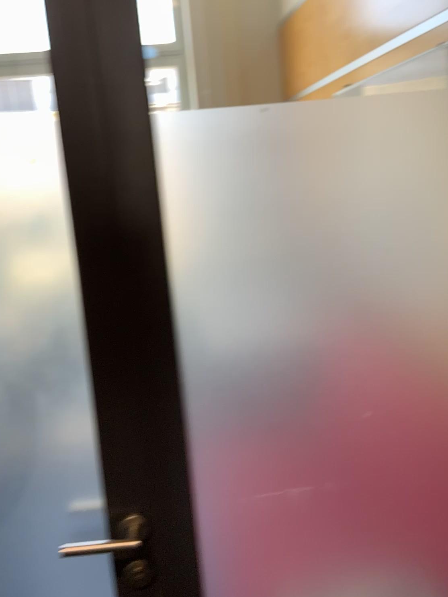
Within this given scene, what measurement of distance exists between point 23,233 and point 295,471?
0.65 meters

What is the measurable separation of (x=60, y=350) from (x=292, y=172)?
51 centimetres

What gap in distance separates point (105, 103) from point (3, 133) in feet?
0.59

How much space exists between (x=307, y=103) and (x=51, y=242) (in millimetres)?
509

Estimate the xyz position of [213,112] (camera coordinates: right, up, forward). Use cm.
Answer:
(-2, 32, 109)

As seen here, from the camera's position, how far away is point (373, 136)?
1.12 meters

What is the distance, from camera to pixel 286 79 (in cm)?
444

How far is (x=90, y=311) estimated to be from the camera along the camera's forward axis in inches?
43.7

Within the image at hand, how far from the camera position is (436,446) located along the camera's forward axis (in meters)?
1.24

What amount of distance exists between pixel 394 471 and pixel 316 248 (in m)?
0.45

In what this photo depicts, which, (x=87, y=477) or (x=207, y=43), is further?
(x=207, y=43)

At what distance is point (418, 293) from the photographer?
46.3 inches

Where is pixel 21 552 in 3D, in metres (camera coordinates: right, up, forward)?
(-0.37, -0.46, 1.19)

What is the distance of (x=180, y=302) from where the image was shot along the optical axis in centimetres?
113

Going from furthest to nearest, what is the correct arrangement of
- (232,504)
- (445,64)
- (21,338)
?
(445,64)
(232,504)
(21,338)

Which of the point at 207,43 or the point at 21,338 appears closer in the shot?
the point at 21,338

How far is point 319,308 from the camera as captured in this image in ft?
3.80

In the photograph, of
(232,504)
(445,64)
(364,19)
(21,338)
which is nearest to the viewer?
(21,338)

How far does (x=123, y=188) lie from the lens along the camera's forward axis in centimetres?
106

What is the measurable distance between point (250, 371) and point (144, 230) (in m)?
0.32

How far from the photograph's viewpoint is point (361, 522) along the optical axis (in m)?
1.24

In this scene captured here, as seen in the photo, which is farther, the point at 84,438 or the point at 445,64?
the point at 445,64

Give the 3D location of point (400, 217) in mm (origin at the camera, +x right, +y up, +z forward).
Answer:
(315, 143, 1146)
